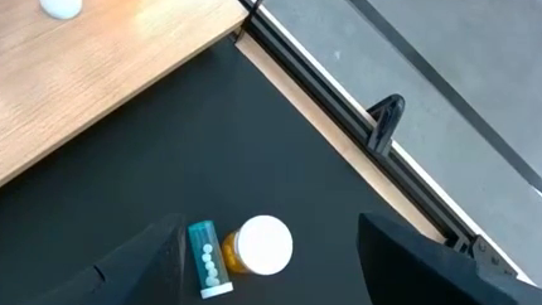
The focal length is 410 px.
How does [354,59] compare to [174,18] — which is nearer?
[174,18]

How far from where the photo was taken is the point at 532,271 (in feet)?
5.307

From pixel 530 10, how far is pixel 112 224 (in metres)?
2.427

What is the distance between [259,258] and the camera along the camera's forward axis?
1.013ft

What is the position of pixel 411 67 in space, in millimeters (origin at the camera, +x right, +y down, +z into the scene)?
(576, -350, 1745)

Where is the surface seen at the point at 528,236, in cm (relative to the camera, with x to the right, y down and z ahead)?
(101.3, 33.2, 166.9)

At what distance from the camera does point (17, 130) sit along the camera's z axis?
0.293 metres

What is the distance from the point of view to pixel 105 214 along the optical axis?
33.9 cm

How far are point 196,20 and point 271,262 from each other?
0.746ft

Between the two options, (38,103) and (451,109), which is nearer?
(38,103)

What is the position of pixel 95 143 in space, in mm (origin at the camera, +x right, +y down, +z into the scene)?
(-156, -8, 354)

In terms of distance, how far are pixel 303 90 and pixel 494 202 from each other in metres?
1.505

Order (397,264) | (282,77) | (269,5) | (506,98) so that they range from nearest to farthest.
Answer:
(397,264) → (282,77) → (269,5) → (506,98)

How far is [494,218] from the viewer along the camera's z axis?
5.378 feet

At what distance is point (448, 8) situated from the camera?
1941mm

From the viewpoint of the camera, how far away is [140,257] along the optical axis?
0.076 metres

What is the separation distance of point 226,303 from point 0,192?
20.9cm

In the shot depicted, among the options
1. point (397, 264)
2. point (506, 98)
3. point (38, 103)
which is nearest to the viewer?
point (397, 264)

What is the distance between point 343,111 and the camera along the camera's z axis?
44.5 cm

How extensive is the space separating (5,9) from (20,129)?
0.104m

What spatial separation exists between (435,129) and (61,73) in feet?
5.218

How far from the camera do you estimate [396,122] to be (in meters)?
0.439

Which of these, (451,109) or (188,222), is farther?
(451,109)
